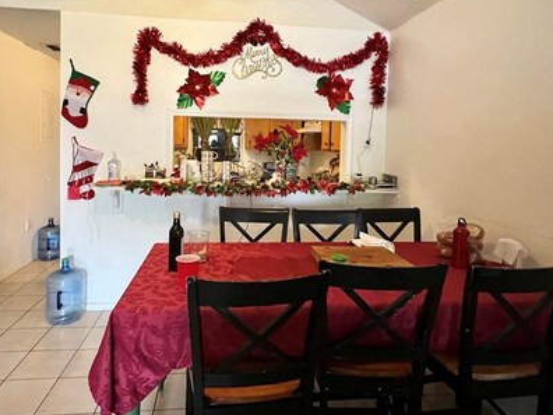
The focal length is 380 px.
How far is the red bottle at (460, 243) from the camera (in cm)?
194.5
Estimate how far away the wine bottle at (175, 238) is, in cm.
186.6
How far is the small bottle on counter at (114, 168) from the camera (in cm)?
310.5
